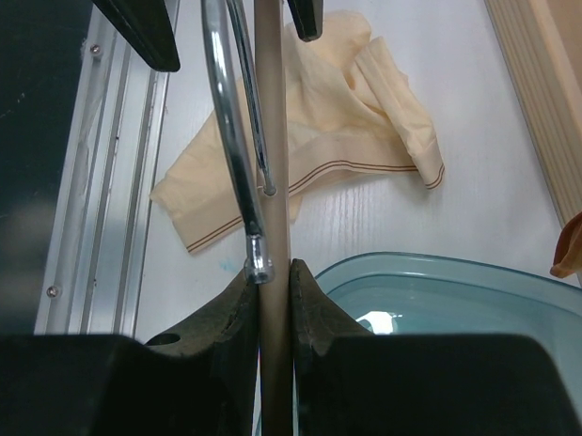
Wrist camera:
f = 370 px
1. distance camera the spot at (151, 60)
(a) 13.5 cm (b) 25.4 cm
(a)
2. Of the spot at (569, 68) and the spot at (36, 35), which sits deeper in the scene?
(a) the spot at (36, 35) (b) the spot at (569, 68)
(a)
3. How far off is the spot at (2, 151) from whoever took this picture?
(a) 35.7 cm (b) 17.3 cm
(a)
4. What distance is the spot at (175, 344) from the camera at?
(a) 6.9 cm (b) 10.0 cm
(a)
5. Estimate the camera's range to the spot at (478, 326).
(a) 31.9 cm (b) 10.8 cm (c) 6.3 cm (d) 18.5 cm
(a)
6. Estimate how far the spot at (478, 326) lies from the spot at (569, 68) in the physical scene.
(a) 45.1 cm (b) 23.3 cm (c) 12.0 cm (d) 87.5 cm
(b)
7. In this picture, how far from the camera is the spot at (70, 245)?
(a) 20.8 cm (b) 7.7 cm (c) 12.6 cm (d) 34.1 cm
(d)
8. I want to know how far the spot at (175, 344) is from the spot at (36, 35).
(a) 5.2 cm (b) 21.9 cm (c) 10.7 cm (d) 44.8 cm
(d)
